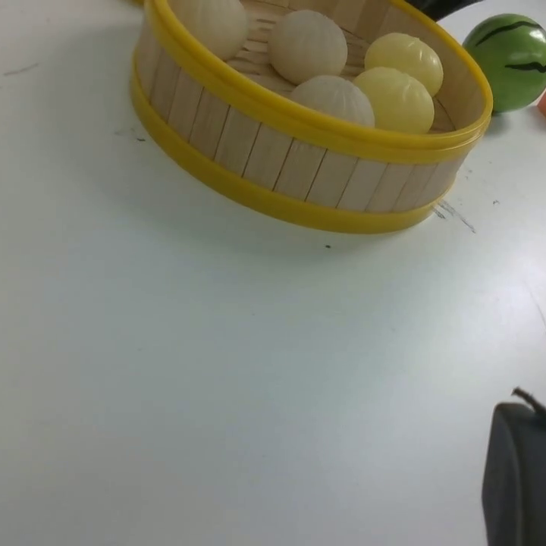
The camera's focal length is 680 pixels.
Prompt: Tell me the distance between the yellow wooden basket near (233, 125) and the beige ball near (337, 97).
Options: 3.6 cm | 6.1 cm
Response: 6.1 cm

